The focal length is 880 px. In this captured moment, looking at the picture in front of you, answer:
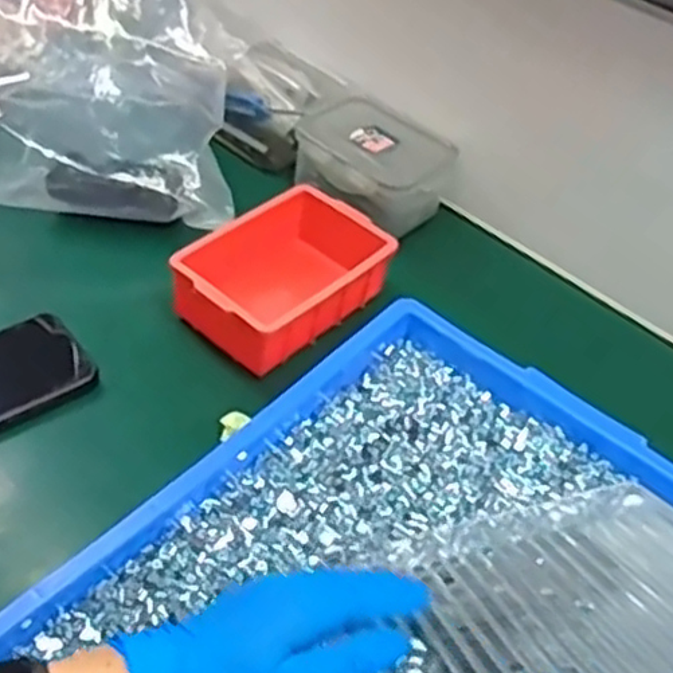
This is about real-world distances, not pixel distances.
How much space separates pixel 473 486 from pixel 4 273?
429 millimetres

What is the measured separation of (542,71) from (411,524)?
50.9cm

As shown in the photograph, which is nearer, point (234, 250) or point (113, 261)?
point (234, 250)

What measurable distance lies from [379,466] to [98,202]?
0.323m

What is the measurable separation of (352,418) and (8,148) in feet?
1.241

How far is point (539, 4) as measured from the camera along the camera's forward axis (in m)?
0.836

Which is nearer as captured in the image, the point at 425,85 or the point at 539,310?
the point at 539,310

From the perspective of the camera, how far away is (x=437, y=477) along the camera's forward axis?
577 millimetres

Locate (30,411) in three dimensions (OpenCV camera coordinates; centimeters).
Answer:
(-20.5, 5.0, 57.3)

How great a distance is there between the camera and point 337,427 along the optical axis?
58.8cm

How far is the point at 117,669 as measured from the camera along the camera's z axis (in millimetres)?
365

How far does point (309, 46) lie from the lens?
862mm

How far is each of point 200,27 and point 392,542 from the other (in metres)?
0.511

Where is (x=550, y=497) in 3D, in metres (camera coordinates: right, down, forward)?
(0.133, 0.101, 0.565)

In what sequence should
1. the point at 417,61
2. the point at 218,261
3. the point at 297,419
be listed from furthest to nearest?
1. the point at 417,61
2. the point at 218,261
3. the point at 297,419

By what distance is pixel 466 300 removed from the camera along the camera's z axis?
0.794m

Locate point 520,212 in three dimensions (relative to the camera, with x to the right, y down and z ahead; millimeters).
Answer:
(185, -125, 917)

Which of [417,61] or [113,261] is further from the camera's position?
[417,61]

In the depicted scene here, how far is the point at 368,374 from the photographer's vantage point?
24.49 inches

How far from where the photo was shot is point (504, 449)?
0.595 m

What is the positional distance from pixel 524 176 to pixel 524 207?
0.102 ft

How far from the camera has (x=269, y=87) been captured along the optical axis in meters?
0.797

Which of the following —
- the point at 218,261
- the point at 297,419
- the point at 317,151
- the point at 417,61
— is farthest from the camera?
the point at 417,61
